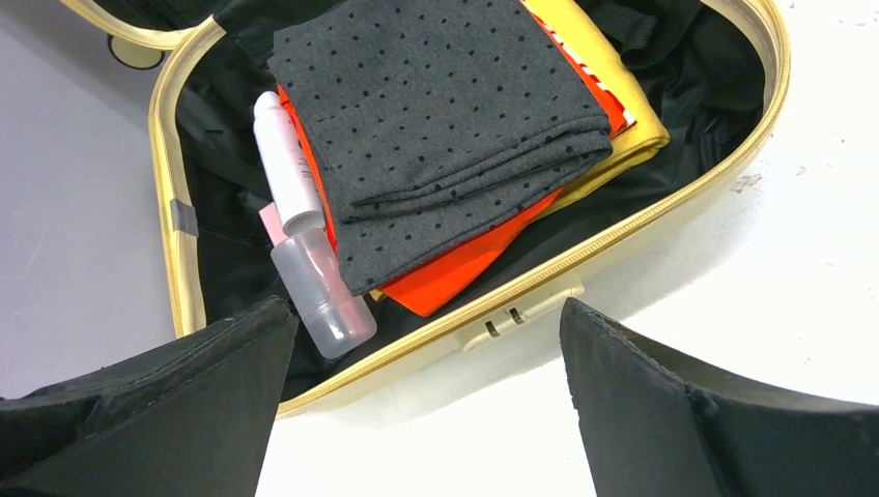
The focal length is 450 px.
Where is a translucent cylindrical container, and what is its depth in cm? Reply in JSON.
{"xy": [337, 318], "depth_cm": 34.6}
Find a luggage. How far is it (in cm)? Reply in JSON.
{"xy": [712, 77], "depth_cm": 29.2}
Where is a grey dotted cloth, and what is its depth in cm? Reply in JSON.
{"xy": [453, 116], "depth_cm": 32.0}
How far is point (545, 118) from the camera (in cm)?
27.3
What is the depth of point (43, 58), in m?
0.44
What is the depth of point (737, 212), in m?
0.31
